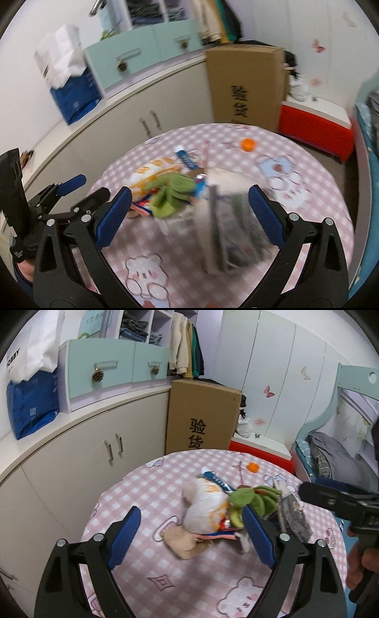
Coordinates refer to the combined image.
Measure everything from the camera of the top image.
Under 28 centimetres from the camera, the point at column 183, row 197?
Yes
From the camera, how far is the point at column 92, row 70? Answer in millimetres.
486 millimetres from the camera.
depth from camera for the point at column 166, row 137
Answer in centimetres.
Estimated at 37.8 centimetres.
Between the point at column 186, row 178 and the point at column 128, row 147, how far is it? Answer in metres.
About 0.571 metres, straight-line.
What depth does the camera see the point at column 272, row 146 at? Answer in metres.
It's 0.278 metres away.
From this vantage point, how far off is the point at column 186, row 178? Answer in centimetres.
17.7 centimetres or so.
